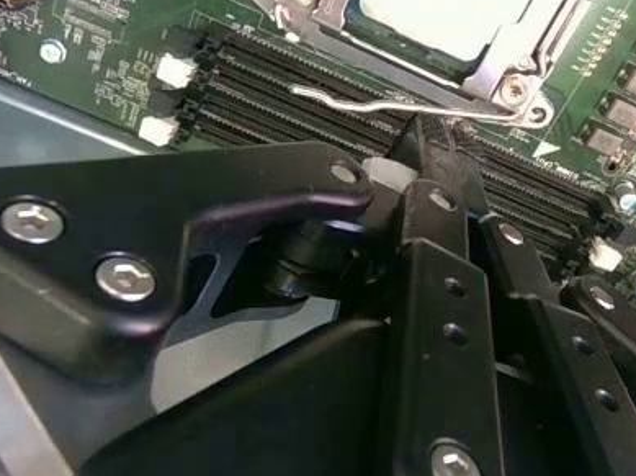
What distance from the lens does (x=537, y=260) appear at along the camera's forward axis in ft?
0.38

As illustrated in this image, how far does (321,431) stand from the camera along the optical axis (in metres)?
0.07

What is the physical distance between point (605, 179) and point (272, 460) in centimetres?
17.8

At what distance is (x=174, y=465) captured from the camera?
0.06 m

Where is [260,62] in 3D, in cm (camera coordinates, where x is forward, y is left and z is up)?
(19.8, 1.7, 5.4)

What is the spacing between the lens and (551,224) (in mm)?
215

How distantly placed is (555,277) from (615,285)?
0.090 feet

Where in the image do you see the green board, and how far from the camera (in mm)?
(133, 17), 198 mm

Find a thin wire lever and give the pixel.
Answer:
(360, 107)

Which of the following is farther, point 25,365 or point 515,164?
point 515,164

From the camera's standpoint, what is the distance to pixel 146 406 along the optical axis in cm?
7.3

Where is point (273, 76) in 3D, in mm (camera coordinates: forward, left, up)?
(201, 13, 50)

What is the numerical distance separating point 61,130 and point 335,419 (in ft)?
0.56

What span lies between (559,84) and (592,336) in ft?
0.39

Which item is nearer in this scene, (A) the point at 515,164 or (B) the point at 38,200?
(B) the point at 38,200

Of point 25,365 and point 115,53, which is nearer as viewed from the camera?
point 25,365

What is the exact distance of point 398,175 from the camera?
5.05 inches

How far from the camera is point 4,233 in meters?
0.07

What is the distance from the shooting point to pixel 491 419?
0.07 meters
